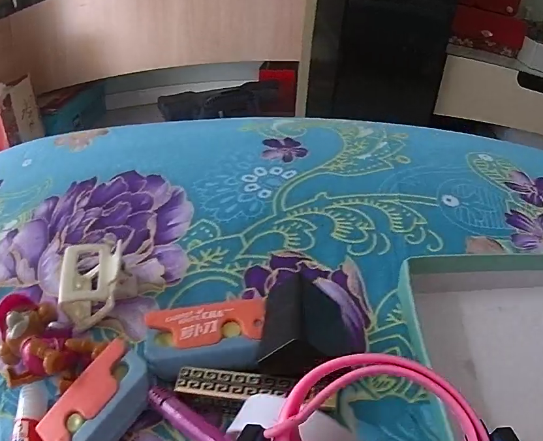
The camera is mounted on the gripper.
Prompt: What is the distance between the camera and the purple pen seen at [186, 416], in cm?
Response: Maybe 16.1 cm.

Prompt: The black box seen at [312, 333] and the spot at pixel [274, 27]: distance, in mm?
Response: Around 1339 mm, point to point.

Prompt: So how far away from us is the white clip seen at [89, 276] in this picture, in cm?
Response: That's 24.4 cm.

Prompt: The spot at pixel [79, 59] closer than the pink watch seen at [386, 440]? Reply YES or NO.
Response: NO

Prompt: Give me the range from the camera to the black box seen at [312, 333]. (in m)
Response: 0.180 m.

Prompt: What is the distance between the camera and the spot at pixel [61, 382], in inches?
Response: 7.4 in, roughly.

